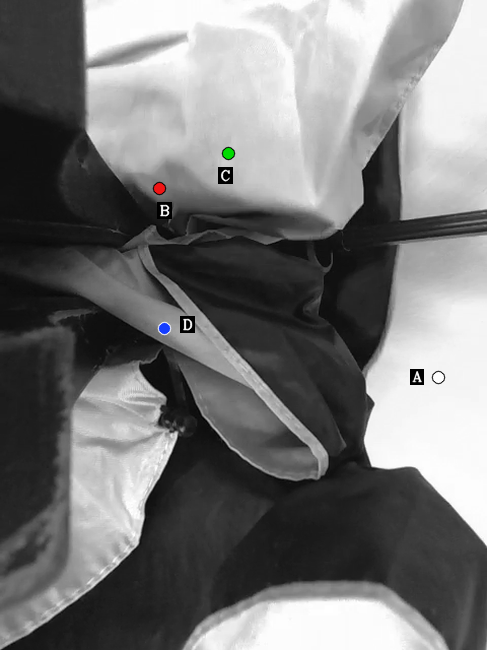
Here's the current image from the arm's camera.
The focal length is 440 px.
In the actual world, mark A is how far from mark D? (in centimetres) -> That's roughly 13.7 cm.
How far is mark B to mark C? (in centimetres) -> ~1.8 cm
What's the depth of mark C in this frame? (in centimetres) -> Mark C sits about 9.3 cm away.
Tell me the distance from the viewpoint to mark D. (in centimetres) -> Somewhere near 8.6 cm.
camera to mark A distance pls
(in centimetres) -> Mark A sits about 18.1 cm away.
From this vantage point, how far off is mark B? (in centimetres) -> 9.8 cm.
